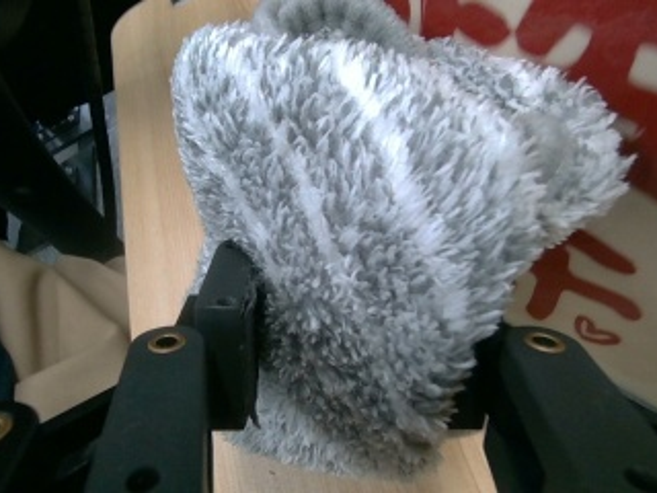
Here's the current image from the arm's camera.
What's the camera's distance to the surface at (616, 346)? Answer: 13.7 cm
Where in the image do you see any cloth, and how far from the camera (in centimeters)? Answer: (393, 206), 7.3 cm
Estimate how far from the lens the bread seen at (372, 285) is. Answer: No bread in view, so I can't say.
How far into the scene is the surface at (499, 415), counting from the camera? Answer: 7.4 cm
